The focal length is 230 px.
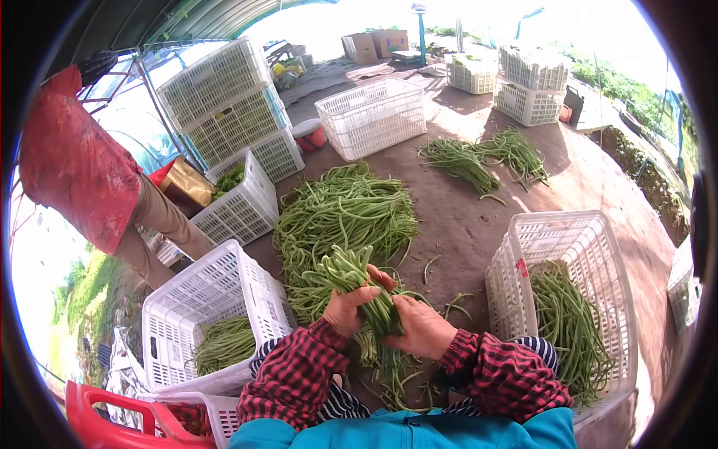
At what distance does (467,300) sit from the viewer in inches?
28.31

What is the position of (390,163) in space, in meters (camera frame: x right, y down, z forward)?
(0.174, -0.349, 1.247)

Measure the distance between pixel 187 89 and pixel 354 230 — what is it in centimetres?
118.2

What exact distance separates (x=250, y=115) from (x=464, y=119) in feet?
4.64

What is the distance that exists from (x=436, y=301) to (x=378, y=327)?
0.49m

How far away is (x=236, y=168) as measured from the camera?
1.08m

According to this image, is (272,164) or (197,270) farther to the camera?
(272,164)

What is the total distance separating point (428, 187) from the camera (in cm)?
108.2

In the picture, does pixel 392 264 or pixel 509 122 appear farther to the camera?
pixel 509 122

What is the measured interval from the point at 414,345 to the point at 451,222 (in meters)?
0.73

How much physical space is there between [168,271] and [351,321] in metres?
0.97

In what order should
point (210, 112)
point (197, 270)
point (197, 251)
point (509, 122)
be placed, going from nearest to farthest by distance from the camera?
point (197, 270), point (197, 251), point (210, 112), point (509, 122)

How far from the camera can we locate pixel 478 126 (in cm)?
130.6

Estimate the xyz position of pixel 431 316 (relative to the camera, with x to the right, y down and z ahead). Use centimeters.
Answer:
(10.6, 13.1, 30.3)

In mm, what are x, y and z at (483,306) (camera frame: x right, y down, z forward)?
(430, 275, 675)

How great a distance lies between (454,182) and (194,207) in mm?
1479

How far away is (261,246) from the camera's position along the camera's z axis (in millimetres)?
1140

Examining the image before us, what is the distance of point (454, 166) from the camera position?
1.08m

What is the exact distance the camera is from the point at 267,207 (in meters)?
1.09

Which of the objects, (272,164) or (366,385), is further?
(272,164)

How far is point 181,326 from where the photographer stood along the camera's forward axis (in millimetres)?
772

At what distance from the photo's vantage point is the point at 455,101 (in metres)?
1.63

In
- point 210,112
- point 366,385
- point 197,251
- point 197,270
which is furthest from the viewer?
point 210,112
